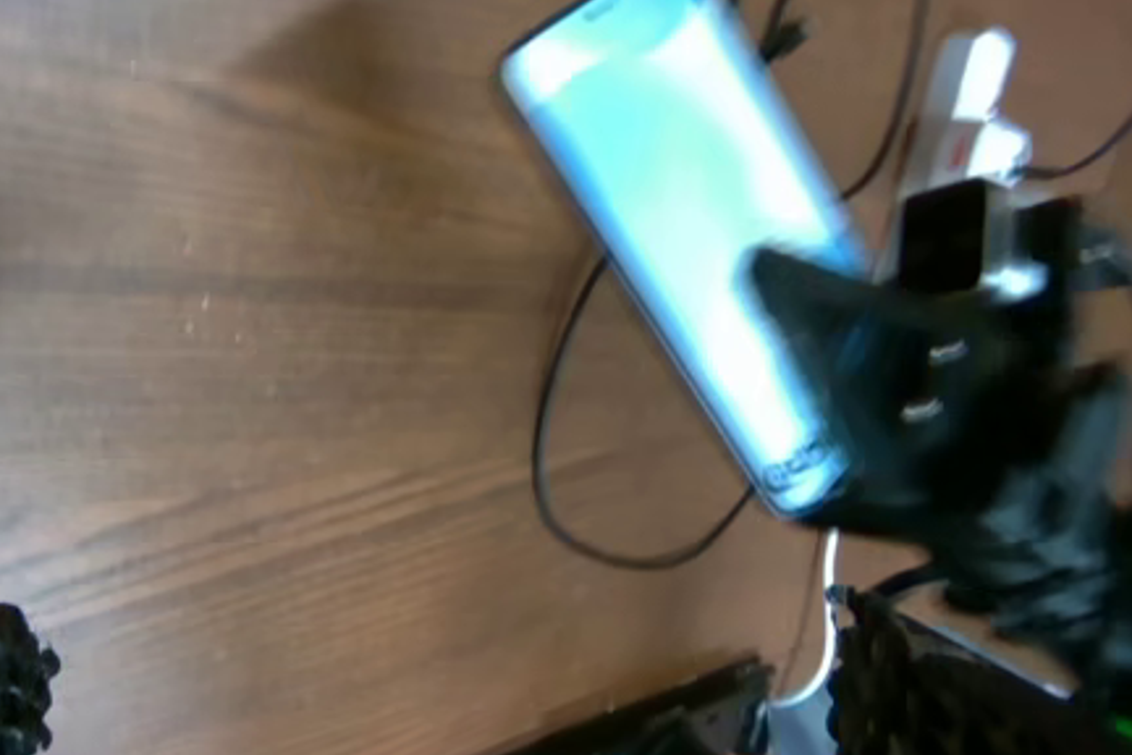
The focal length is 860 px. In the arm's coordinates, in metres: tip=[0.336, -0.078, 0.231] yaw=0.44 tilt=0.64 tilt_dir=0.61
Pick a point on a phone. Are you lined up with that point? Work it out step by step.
Phone: at (690, 213)
Where the gripper would land if it went straight down: (15, 237)
Gap right in the picture ≈ 0.149 m
Gap up in the picture ≈ 0.017 m
Picture right, in the arm's axes = (cos(yaw), sin(yaw)) = (cos(0.44), sin(0.44)) = (0.905, 0.426)
Picture up, in the arm's axes = (-sin(yaw), cos(yaw)) = (-0.426, 0.905)
Move = gap right × picture right + gap up × picture up = 0.149 × (0.905, 0.426) + 0.017 × (-0.426, 0.905) = (0.128, 0.079) m
Goal = tip + move = (0.336, -0.078) + (0.128, 0.079) = (0.464, 0.001) m
Distance to move = √(0.128² + 0.079²) = 0.150 m
Lined up (within 0.02 m)? 0.150 ≥ 0.02, so no
